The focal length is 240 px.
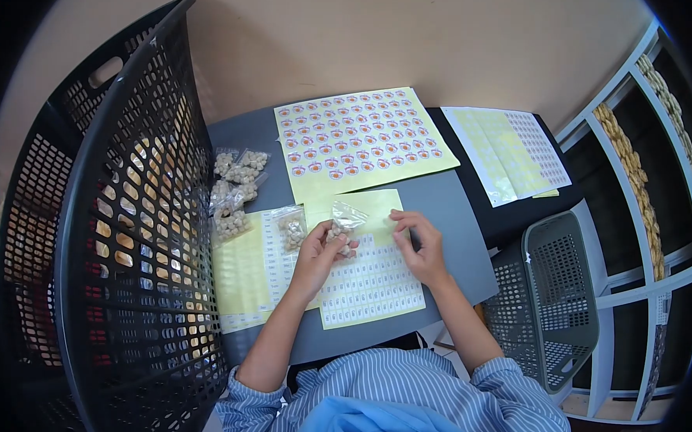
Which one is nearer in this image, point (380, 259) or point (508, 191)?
point (380, 259)

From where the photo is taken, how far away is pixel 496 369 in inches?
9.62

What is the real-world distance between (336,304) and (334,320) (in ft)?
0.085

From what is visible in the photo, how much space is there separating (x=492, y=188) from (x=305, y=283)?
0.505m

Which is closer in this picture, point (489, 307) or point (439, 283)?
point (439, 283)

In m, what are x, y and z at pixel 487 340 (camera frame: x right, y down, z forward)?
(0.219, 0.192, 0.288)

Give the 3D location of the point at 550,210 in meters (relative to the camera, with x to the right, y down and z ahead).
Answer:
(0.651, -0.023, 0.558)

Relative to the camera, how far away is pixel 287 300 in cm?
28.9

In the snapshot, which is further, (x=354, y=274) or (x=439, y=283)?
(x=354, y=274)

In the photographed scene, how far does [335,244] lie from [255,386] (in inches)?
9.00

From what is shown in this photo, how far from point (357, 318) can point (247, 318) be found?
0.170 metres

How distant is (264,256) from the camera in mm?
360

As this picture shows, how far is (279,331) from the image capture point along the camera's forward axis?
27.8 centimetres

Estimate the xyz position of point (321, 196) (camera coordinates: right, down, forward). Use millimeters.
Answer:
(-40, -32, 394)

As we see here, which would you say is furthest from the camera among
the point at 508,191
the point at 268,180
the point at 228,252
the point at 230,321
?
the point at 508,191

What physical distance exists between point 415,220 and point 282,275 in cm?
21.4

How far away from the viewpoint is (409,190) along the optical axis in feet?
1.380

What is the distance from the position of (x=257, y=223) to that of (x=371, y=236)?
0.619 ft

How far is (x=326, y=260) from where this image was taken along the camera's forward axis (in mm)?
302

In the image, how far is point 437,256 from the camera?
32.7 centimetres

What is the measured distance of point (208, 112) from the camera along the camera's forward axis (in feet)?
1.368

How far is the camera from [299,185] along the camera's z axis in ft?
1.325

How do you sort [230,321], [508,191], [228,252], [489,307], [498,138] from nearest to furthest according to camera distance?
[230,321]
[228,252]
[508,191]
[498,138]
[489,307]
